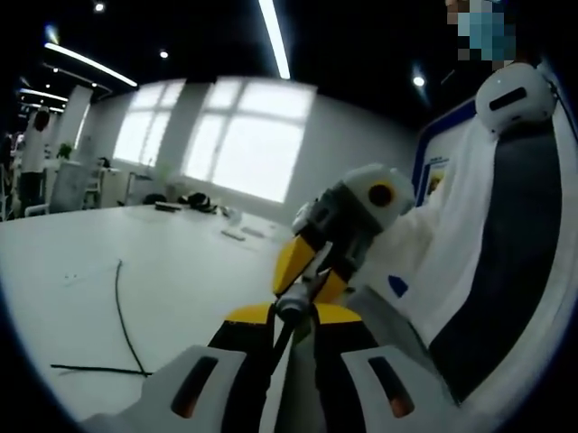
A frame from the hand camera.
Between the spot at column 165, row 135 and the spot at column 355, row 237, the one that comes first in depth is the spot at column 355, row 237.
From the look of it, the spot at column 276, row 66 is 2.1 m from the camera.
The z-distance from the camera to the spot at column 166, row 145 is 2.5 m.
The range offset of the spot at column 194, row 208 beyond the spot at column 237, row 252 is 0.6 m.
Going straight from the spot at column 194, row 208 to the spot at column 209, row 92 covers 2.1 m.
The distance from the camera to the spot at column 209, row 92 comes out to 2.3 m.
